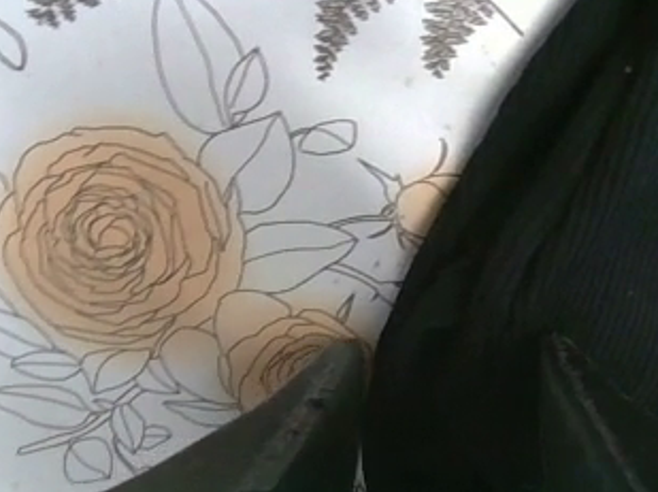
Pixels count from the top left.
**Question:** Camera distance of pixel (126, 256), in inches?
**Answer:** 5.9in

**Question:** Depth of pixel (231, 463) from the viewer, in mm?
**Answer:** 92mm

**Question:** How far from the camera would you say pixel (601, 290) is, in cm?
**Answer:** 14.4cm

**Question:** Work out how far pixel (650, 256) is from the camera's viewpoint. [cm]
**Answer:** 14.2cm

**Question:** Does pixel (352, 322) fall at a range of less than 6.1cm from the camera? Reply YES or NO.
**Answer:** NO

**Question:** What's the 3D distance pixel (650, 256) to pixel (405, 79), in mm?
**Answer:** 53mm

